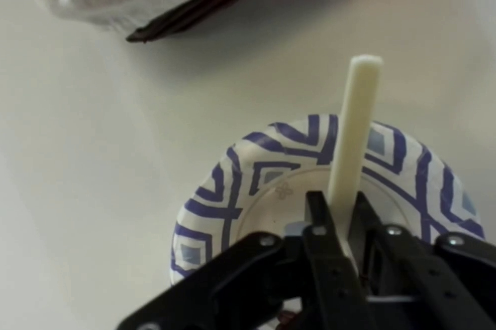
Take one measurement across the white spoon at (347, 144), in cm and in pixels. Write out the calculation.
Physical span ≈ 1.2 cm
Edges: (336, 142), (365, 148)
Span in the image = √((365 - 336)² + (148 - 142)²) = 30 px
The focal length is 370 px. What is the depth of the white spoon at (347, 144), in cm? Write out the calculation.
Depth = focal length × physical span / span in the image = 370 × 1.2 / 30 = 14.8 cm
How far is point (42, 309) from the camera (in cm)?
22.4
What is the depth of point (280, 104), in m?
0.21
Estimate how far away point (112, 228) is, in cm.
21.8
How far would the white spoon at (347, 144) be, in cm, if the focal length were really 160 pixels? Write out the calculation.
Depth = focal length × physical span / span in the image = 160 × 1.2 / 30 = 6.4 cm
